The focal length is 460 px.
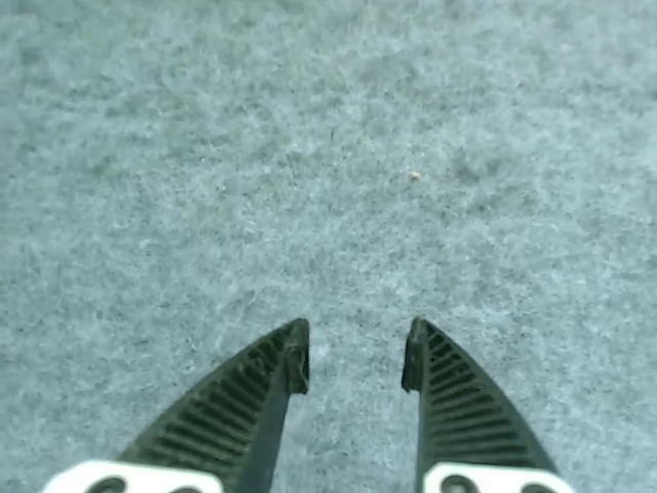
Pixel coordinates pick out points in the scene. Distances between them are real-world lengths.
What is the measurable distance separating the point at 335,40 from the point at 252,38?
0.103ft

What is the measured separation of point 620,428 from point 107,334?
174 mm

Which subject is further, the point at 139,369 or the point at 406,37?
the point at 406,37

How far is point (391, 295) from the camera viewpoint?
0.160 meters

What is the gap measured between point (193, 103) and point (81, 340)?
92 millimetres

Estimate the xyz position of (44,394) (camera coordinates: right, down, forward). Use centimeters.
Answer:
(-9.8, 4.9, 15.4)

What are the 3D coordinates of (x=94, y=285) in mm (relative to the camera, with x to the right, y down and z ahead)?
(-84, 13, 160)

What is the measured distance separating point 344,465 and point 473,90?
140 millimetres

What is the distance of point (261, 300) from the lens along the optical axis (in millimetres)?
159

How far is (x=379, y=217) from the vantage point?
0.537 ft

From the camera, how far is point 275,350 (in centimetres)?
10.9

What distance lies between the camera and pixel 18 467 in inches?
5.90

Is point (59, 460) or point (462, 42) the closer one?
point (59, 460)

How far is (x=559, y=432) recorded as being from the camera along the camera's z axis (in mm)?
153

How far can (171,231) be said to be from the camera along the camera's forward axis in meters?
0.163

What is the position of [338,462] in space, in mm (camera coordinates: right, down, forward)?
(-1, 70, 151)

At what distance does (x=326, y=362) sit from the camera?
0.156 meters

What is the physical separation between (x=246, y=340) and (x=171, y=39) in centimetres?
11.5

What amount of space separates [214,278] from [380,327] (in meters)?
0.060

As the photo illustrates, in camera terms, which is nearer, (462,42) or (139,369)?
(139,369)

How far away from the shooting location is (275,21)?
0.176m
